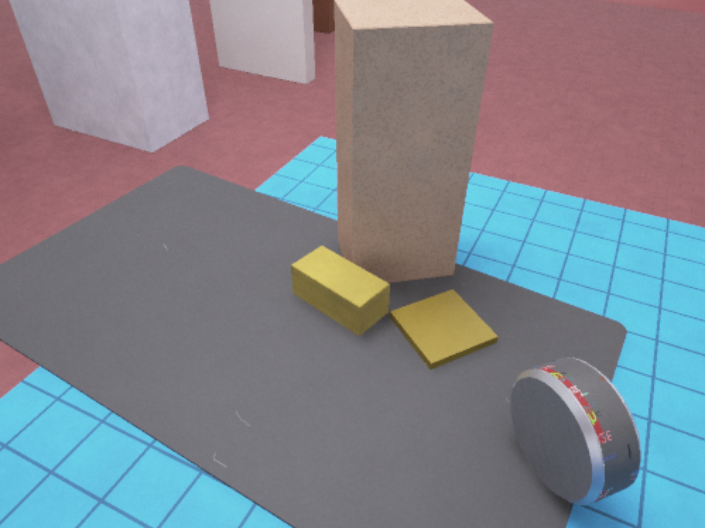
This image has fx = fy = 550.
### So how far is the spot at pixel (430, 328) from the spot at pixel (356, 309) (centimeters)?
6.5

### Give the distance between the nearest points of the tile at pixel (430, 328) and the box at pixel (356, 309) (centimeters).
0.5

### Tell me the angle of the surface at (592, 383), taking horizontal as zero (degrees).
2

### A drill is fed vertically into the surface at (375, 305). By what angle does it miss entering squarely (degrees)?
89

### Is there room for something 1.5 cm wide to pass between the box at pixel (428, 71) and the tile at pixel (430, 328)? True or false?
True.

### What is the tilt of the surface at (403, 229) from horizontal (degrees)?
90

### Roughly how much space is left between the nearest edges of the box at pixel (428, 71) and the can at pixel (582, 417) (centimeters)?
16.0

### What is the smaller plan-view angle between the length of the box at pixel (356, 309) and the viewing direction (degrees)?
48

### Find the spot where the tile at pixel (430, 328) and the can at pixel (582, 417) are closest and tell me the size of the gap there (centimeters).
7.0

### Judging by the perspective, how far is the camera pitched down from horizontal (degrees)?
39

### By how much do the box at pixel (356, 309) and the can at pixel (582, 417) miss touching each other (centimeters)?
13.4

